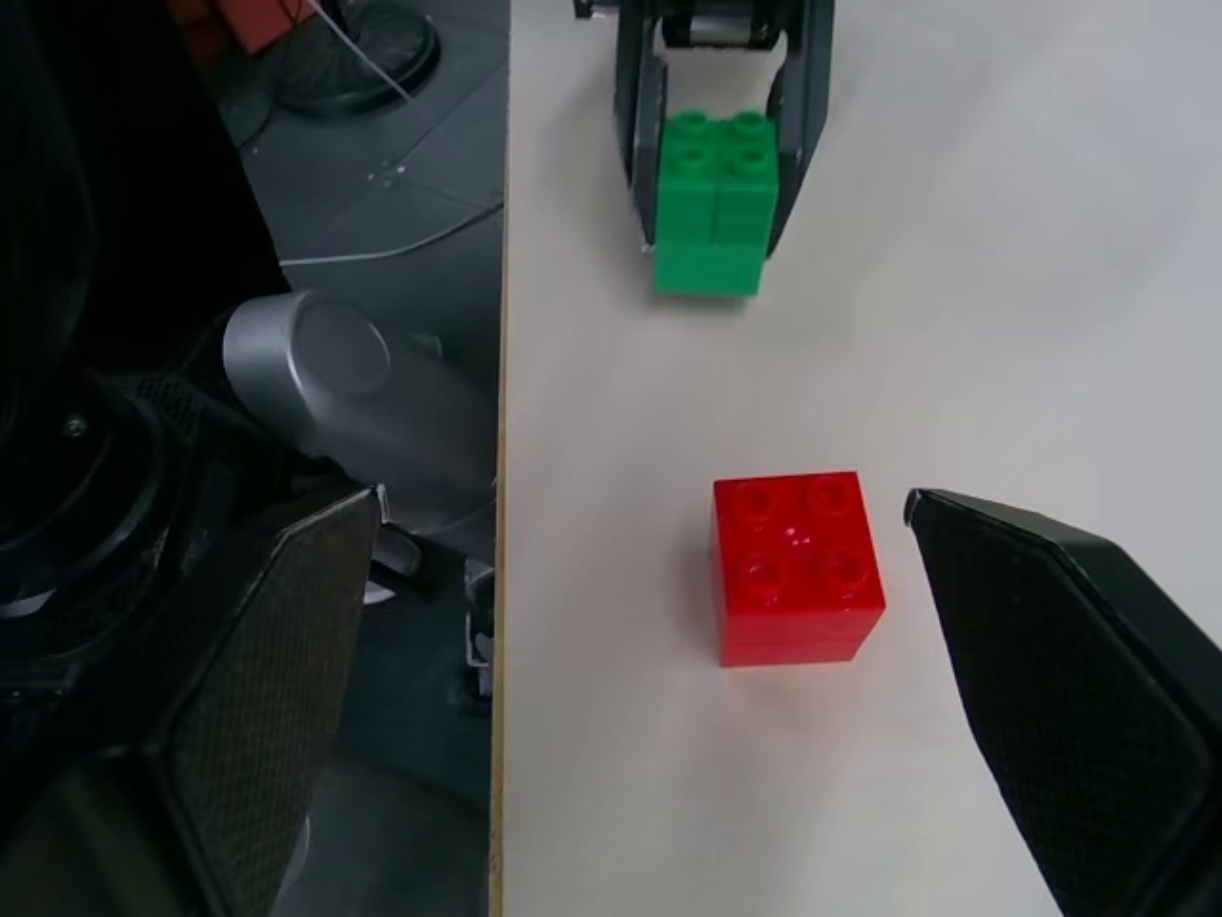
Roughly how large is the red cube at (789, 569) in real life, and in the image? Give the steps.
Real size ≈ 3.1 cm
Edges: (715, 574), (875, 564)
Size in the image = √((875 - 715)² + (574 - 564)²) = 160 px
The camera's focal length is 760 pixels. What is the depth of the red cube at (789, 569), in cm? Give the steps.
Distance = focal length × real size / size in the image = 760 × 3.1 / 160 = 14.7 cm
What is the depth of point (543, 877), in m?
0.16
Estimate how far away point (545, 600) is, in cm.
18.8
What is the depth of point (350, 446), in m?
0.38
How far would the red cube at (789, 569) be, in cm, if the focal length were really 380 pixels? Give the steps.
Distance = focal length × real size / size in the image = 380 × 3.1 / 160 = 7.4 cm
